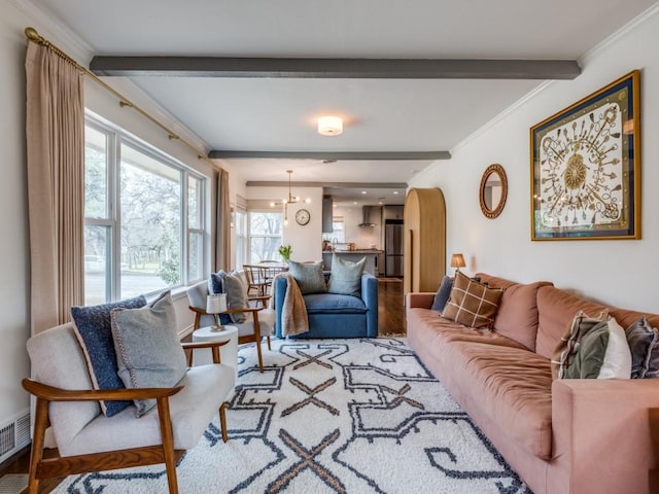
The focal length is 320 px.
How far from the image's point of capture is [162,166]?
3.72m

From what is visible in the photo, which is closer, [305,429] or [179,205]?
[305,429]

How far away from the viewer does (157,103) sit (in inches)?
122

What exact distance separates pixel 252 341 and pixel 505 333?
2184 mm

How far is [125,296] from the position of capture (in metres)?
2.97

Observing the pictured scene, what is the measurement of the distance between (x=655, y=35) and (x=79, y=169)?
11.9 ft

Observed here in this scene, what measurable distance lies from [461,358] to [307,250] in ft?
18.0

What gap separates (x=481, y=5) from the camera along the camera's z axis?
1776 millimetres

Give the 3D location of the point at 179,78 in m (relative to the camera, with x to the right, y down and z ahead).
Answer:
(-1.23, -1.38, 2.61)

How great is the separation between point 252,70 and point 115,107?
1.26m

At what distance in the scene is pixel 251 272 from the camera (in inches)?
239

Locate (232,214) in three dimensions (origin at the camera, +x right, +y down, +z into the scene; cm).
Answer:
(-183, -61, 595)

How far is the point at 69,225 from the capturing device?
2.00m

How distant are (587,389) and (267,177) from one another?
20.5 ft

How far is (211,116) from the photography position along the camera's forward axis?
11.3 feet

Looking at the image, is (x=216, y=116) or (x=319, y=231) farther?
(x=319, y=231)

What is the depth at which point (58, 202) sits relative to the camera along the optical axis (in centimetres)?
193

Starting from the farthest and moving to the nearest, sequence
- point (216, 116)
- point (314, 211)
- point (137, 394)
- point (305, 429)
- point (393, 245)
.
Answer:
point (393, 245)
point (314, 211)
point (216, 116)
point (305, 429)
point (137, 394)

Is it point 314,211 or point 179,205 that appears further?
point 314,211

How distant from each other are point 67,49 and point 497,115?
148 inches

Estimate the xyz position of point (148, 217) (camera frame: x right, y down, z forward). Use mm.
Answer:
(-1965, -319, 3445)

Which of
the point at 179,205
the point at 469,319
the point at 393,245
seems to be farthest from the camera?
the point at 393,245

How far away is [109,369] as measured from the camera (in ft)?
4.71
